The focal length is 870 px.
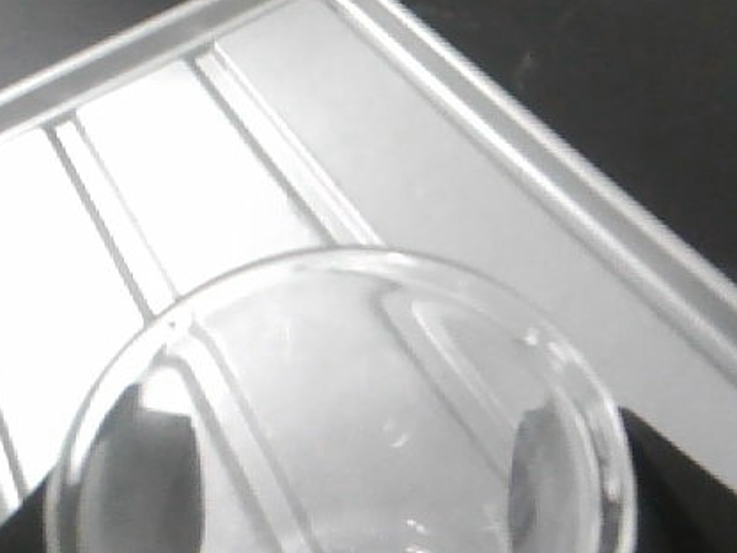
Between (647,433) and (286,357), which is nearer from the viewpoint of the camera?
(647,433)

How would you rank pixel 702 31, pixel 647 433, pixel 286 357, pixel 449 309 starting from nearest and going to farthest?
1. pixel 647 433
2. pixel 286 357
3. pixel 449 309
4. pixel 702 31

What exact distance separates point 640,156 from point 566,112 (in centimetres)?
2.5

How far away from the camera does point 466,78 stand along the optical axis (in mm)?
237

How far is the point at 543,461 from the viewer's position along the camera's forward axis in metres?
0.109

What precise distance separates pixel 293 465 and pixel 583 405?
11.1 cm

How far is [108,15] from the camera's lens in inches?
11.38

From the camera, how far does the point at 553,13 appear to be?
0.860ft

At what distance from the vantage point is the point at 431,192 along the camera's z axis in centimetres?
22.8

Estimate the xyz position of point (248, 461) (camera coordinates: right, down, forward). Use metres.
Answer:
(-0.027, 0.042, 0.199)

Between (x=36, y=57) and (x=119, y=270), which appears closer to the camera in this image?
(x=119, y=270)

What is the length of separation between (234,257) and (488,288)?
0.070 m

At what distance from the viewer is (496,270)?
8.26 inches

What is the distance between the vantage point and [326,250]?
0.125 meters

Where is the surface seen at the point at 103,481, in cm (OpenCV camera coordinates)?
(-2.8, 2.2, 9.4)

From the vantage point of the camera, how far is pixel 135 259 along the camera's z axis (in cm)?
22.6

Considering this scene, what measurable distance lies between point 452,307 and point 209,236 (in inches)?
2.72
